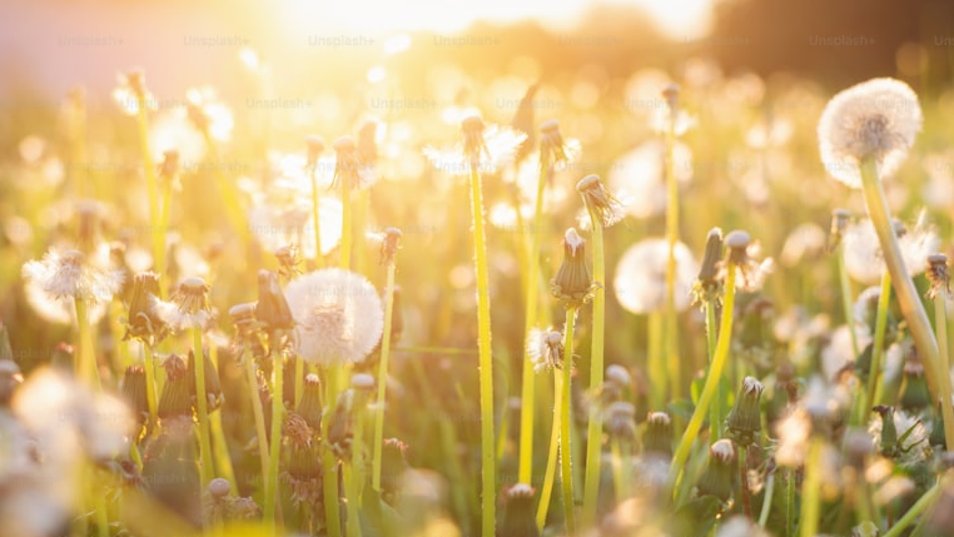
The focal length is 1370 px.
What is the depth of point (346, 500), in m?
0.581
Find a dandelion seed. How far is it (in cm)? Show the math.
Pixel: (868, 128)
Edges: (825, 168), (912, 90)
Size in the image = √((912 − 825)² + (168 − 90)²) = 117 px
True size ≈ 5.0 cm
Distance from the camera = focal length × true size / size in the image = 1370 × 5.0 / 117 = 58.5 cm
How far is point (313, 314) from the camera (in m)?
0.564
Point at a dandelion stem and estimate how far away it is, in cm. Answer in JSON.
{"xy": [486, 378], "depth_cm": 57.5}
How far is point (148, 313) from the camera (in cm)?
56.8
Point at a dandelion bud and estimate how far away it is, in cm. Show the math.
Pixel: (574, 273)
Edges: (574, 307), (575, 229)
Size in the image = √((575 − 574)² + (307 − 229)²) = 78 px
True size ≈ 3.2 cm
Distance from the camera = focal length × true size / size in the image = 1370 × 3.2 / 78 = 56.2 cm
